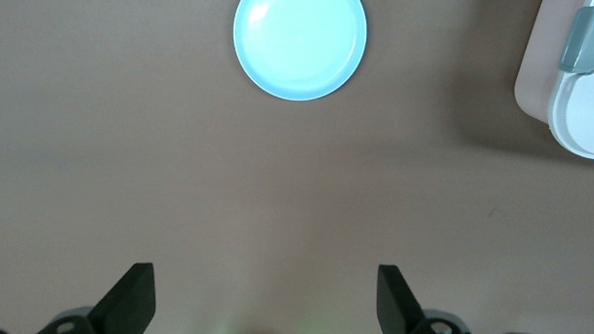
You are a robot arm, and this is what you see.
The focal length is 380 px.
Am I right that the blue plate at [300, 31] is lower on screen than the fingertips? no
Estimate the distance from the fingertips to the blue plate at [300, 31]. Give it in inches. 17.1
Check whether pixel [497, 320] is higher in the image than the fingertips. no
